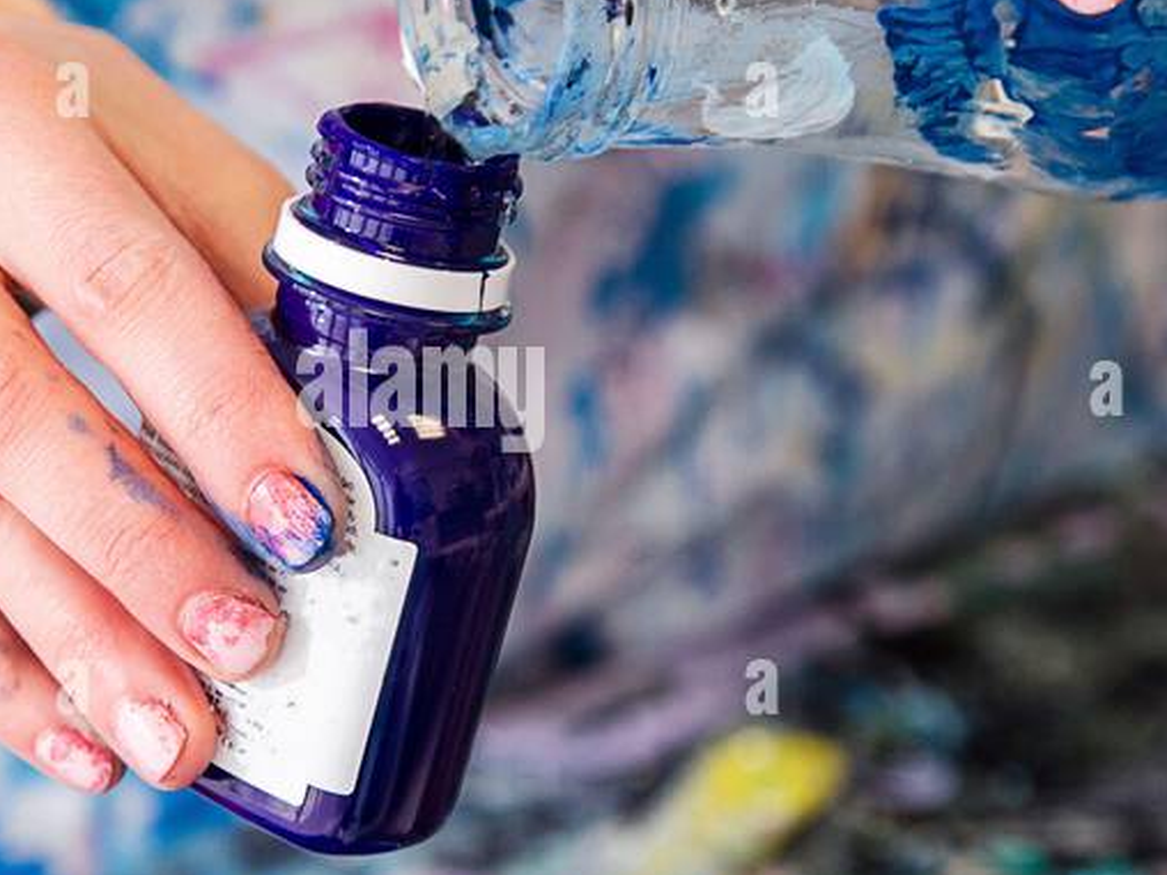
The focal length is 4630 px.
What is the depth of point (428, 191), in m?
0.62
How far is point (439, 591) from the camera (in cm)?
64.2
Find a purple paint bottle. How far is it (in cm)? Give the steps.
Location: (391, 492)
Edge pixels: (357, 850), (416, 109)
Size in pixels = √((416 − 357)² + (850 − 109)²) = 743 px
Physical size ≈ 10.3 cm
Distance = focal length × physical size / size in pixels = 4630 × 10.3 / 743 = 64.2 cm
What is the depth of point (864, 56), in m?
0.66
